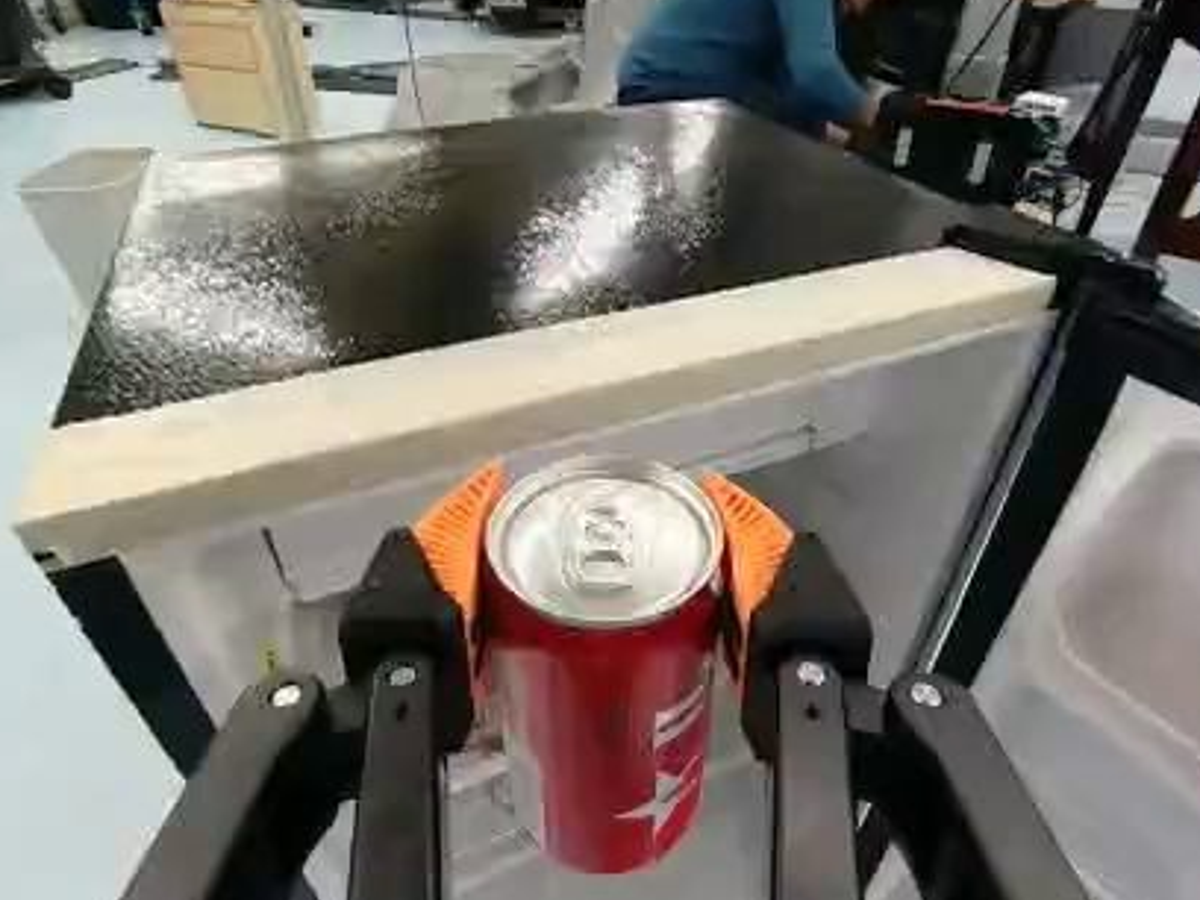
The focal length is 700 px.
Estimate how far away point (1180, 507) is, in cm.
32.6
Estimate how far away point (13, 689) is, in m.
0.981
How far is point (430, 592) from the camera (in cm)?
13.6
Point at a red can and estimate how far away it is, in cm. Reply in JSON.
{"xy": [601, 545], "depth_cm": 15.5}
